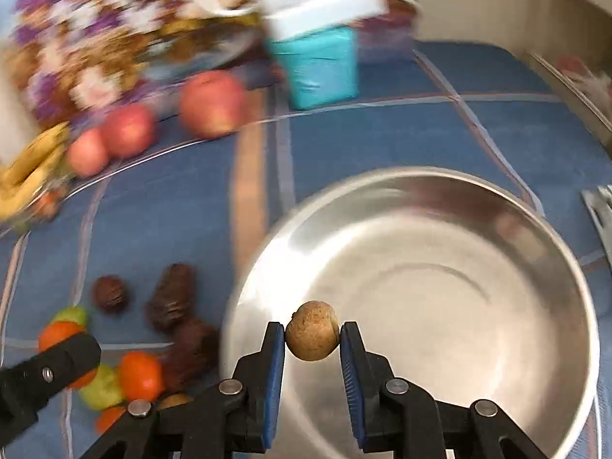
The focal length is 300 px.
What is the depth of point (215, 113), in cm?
25.9
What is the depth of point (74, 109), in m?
0.29
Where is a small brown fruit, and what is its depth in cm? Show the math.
Location: (313, 331)
Endpoints: (312, 300), (312, 361)
Span in the image = 361 - 300 = 61 px
Physical span ~ 2.5 cm
Distance from the camera = focal length * physical span / span in the image = 300 * 2.5 / 61 = 12.3 cm
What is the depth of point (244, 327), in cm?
16.0
